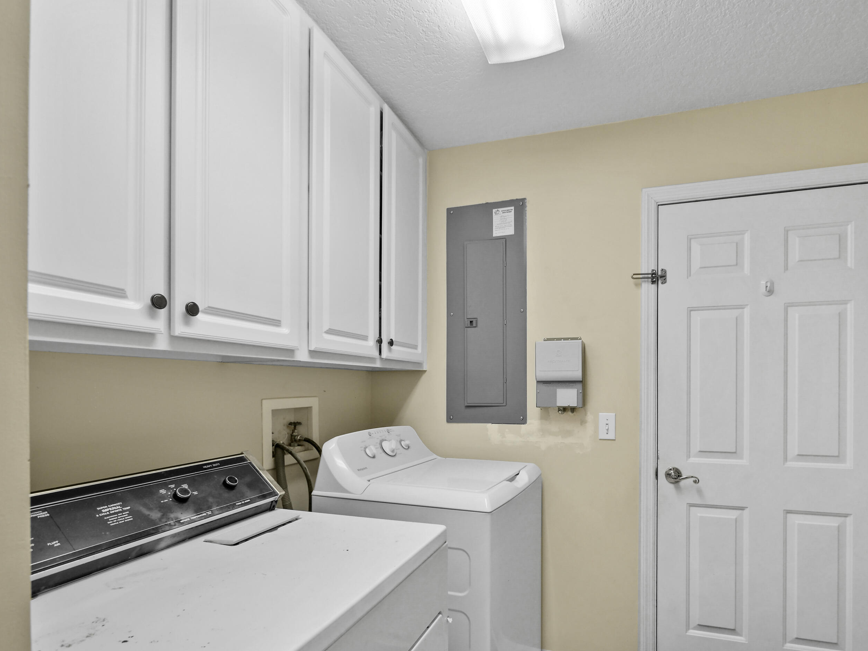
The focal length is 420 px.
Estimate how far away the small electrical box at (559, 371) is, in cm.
184.3
